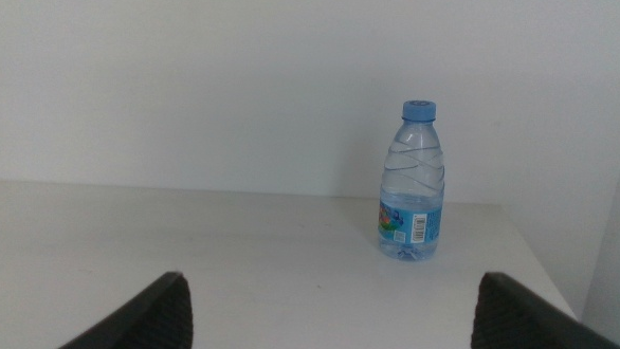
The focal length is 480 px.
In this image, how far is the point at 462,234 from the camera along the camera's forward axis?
0.572 m

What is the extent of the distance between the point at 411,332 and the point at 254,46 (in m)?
0.386

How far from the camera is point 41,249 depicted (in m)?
0.513

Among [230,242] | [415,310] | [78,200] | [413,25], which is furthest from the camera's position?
[78,200]

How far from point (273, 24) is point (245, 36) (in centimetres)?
3.8

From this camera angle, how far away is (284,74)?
61.1 centimetres

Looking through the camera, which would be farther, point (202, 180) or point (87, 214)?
point (202, 180)

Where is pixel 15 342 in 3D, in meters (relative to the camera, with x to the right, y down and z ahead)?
(-0.233, 0.132, 0.379)

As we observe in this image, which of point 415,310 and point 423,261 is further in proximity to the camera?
point 423,261

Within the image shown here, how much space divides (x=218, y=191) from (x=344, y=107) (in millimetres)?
214

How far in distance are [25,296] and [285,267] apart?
239 mm

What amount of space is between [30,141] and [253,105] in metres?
0.328

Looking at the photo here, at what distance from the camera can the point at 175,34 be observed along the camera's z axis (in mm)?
604

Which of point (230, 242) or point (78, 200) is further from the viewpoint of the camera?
point (78, 200)

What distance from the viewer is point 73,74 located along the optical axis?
25.11 inches

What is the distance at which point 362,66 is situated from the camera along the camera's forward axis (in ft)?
1.961

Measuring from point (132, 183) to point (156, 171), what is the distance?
0.041 m

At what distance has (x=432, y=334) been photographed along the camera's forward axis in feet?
1.310

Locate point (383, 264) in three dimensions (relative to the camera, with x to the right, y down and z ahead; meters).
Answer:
(0.077, 0.095, 0.502)

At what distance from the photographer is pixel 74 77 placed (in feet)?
2.096

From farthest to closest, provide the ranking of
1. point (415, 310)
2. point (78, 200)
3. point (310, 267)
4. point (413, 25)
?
point (78, 200) → point (413, 25) → point (310, 267) → point (415, 310)

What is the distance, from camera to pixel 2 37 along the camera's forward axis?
62.7cm

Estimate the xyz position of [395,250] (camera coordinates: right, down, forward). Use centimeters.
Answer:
(9.0, 8.0, 50.3)
